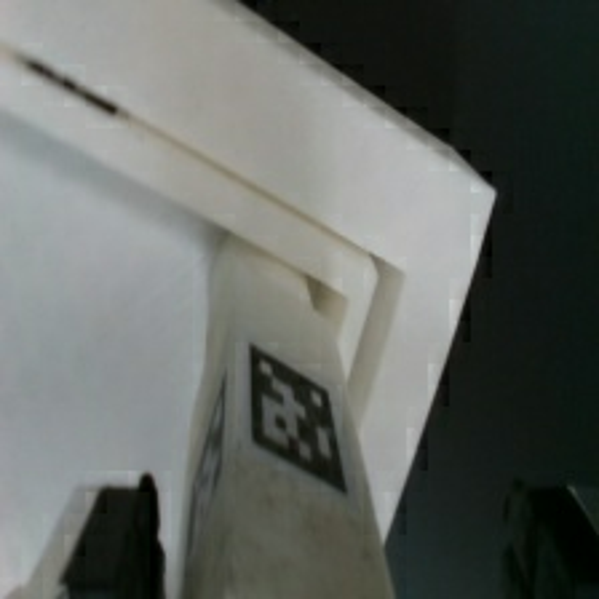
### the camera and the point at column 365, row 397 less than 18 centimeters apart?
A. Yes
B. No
A. Yes

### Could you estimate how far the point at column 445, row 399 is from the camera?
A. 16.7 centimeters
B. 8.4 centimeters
A. 16.7 centimeters

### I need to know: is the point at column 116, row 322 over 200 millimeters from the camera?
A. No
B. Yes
A. No

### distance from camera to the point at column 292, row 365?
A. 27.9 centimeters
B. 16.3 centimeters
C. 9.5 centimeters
C. 9.5 centimeters

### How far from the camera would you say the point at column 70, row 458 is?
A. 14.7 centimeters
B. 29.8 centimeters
A. 14.7 centimeters

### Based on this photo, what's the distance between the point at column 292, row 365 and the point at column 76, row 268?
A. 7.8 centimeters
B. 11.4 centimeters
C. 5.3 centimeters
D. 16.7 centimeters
A. 7.8 centimeters

